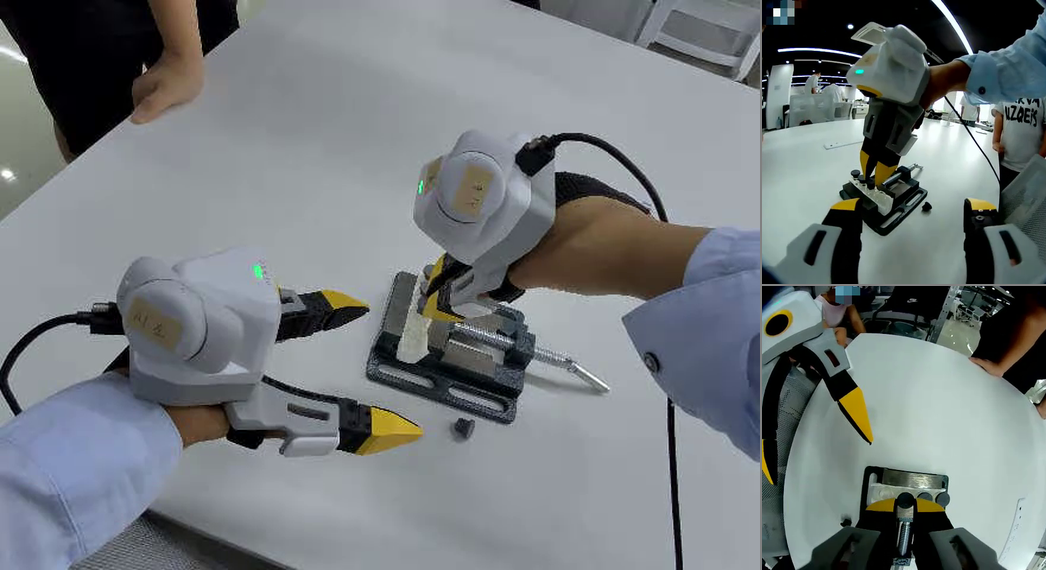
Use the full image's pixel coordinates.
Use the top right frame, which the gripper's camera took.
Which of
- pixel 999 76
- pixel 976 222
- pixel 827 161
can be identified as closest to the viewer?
pixel 976 222

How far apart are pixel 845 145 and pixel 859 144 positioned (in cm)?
6.4

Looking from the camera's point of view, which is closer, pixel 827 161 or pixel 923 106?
pixel 923 106

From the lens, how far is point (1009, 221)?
0.150 m

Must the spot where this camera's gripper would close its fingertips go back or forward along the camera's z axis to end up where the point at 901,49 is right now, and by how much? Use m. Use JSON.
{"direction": "back", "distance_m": 0.031}

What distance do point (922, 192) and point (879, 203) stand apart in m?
0.126

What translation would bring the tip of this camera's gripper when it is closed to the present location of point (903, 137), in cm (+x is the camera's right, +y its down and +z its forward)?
(-1.6, -6.5, 3.8)

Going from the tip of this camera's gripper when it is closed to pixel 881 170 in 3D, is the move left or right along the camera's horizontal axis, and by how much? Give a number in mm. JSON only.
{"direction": "left", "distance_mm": 46}

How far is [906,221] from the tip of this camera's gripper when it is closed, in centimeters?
11.4

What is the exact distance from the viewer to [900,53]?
3.32 inches

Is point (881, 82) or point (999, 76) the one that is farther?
point (999, 76)

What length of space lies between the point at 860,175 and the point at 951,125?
1373 millimetres

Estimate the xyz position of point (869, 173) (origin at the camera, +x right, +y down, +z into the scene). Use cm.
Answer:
(-5.7, 5.1, 19.3)

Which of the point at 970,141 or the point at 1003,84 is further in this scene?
the point at 970,141

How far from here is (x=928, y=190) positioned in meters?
0.285

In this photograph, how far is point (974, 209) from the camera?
77 mm

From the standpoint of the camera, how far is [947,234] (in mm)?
161

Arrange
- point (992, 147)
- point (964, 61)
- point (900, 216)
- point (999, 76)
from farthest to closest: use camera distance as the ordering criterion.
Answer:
point (992, 147) → point (900, 216) → point (964, 61) → point (999, 76)

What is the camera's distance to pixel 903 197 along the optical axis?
0.233m

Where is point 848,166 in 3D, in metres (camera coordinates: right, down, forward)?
(-0.167, 0.074, 0.344)

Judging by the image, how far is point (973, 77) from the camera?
5.67 inches

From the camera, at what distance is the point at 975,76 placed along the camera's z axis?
141mm

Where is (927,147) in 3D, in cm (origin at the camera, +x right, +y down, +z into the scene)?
(11.1, 2.7, 58.6)

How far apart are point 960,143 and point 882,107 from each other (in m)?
0.680

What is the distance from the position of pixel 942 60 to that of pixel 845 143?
4.927 meters

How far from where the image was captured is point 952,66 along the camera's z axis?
15.1cm

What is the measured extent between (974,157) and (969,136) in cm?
52.5
